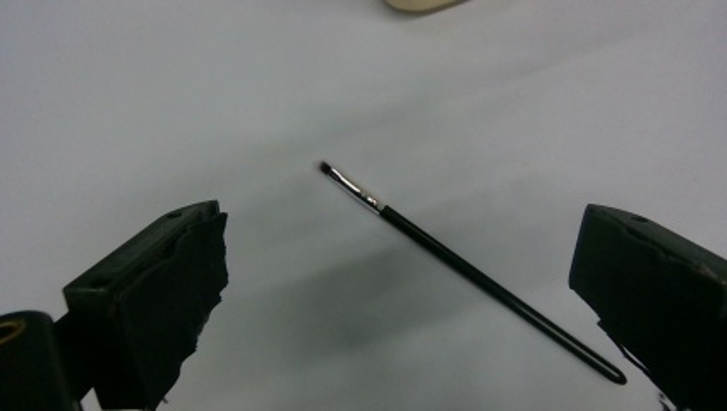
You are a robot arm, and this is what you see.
Operator: How far back from the lens is point (230, 173), in inches? Reply in plain English.
Robot: 7 inches or so.
Operator: How far back from the lens is the thin black brush near (444, 252), in inches? Reply in plain English.
Robot: 6 inches or so.
Operator: How far back from the lens is point (544, 350), in inches? Reply in plain English.
Robot: 6 inches or so.
